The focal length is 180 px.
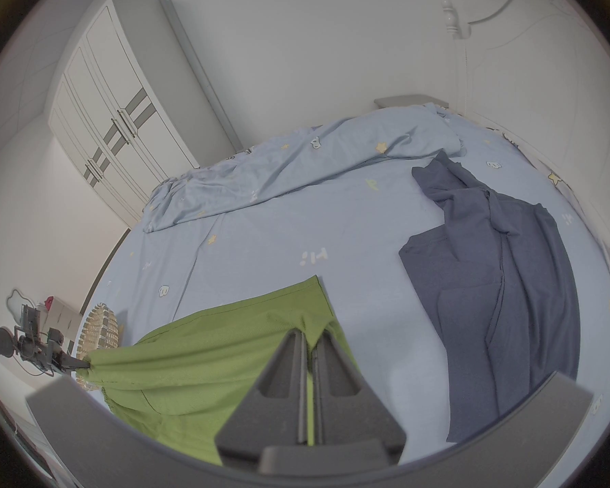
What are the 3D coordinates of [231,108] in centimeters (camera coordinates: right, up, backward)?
(-58.6, 107.3, -112.2)

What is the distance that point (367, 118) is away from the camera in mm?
496

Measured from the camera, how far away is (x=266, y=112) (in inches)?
45.40

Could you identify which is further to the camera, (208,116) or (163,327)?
(208,116)

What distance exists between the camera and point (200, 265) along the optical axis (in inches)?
15.65

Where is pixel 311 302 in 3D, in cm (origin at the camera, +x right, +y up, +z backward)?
(1.0, -8.5, -25.3)

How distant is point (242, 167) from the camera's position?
58.3cm

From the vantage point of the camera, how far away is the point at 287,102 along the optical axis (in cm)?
108.6

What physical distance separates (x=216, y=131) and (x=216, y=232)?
1.184 m

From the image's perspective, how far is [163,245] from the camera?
54.6 cm

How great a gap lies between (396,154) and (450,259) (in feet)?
1.108

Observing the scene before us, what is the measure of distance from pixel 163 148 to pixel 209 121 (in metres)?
0.409

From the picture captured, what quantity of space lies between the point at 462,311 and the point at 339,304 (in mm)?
169

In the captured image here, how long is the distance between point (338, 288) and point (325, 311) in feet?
0.144

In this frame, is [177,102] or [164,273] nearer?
[164,273]

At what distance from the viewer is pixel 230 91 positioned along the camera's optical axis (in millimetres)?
1010

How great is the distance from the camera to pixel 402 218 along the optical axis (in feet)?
0.992

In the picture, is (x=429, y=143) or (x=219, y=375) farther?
(x=429, y=143)

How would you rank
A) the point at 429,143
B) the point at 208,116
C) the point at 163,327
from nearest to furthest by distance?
1. the point at 163,327
2. the point at 429,143
3. the point at 208,116

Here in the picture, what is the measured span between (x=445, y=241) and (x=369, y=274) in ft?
0.447

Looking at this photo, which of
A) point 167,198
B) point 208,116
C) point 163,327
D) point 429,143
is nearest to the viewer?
point 163,327

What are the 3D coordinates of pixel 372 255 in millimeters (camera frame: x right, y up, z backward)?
(110, -19, -277)

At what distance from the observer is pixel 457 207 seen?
0.242 meters
